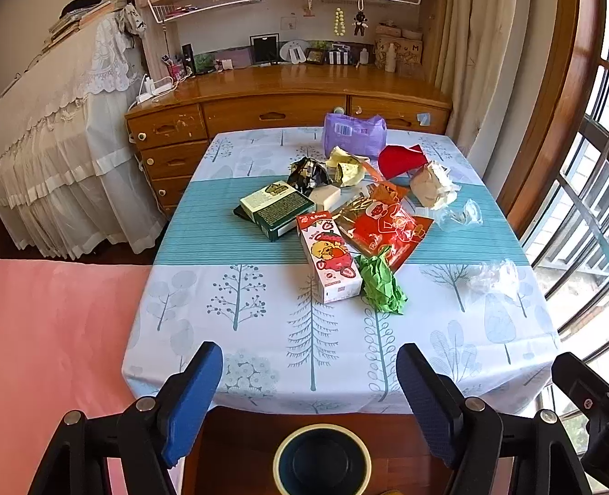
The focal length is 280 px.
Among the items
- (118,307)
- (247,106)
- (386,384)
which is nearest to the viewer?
(386,384)

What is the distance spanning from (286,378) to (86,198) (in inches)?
60.06

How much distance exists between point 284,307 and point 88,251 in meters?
1.719

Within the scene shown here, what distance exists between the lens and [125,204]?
1.232 metres

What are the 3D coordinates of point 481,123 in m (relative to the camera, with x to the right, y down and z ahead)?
(0.567, -0.409, 0.712)

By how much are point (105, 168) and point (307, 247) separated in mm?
1173

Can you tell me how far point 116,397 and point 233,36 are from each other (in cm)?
168.1

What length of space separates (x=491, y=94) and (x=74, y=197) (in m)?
1.931

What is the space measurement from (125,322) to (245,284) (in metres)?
0.373

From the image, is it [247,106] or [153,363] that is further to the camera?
[247,106]

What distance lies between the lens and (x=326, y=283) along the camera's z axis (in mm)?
366

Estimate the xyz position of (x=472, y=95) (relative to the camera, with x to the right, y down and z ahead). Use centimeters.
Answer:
(55.8, -52.0, 71.4)

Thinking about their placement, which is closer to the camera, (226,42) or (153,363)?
(153,363)

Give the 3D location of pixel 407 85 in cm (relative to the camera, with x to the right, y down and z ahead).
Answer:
(43.3, -69.2, 99.6)

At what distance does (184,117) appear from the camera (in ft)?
3.327

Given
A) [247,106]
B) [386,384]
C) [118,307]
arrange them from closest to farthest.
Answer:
[386,384] → [118,307] → [247,106]

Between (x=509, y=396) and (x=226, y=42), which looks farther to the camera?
(x=226, y=42)

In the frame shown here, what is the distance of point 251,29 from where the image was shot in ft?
3.872

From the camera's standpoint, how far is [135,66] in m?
1.009

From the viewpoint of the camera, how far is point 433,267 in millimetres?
431

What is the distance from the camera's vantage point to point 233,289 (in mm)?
416

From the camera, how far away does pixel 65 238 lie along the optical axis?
1242mm

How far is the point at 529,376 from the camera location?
30.6cm
